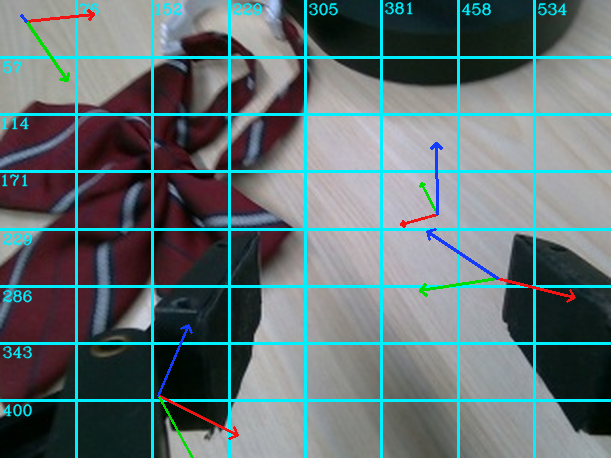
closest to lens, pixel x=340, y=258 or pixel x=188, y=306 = Pixel x=188, y=306
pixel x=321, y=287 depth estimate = 16 cm
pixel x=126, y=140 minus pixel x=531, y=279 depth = 11 cm
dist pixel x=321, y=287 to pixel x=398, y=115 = 9 cm
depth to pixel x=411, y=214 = 16 cm
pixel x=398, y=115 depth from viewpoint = 19 cm
